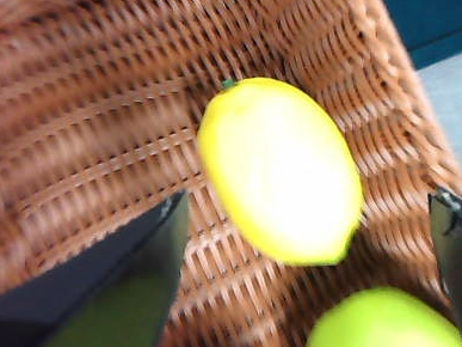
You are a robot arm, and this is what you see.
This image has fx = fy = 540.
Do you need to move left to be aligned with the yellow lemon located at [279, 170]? Yes
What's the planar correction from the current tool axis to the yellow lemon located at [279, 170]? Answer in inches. 0.4 in left, 0.9 in down
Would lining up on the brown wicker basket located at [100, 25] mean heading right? No
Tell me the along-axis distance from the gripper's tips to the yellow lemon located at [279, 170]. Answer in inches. 2.4 in
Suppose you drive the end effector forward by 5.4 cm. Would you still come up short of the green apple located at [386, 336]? No
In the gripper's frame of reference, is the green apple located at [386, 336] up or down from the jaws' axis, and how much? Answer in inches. 2.8 in down
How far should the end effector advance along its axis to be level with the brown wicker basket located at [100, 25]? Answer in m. 0.127 m
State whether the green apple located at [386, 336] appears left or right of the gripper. Right
